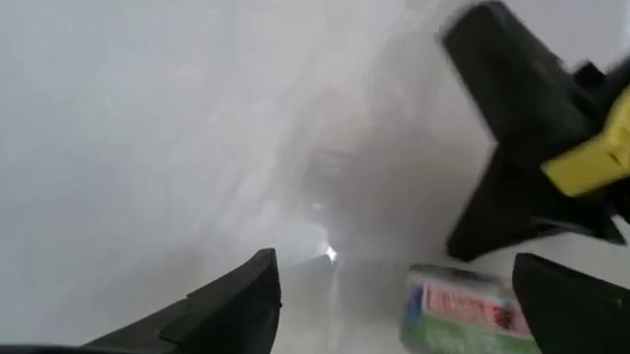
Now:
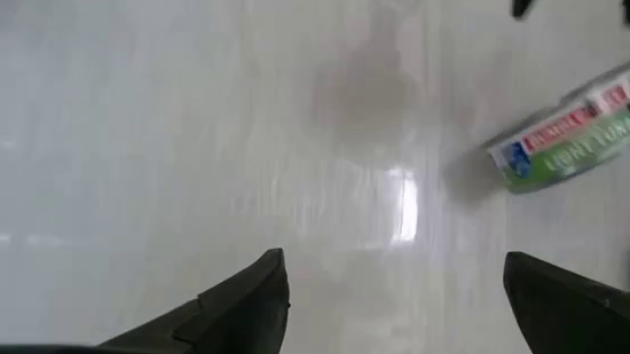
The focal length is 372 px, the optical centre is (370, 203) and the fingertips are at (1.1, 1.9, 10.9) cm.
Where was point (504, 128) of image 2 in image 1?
[437, 264]
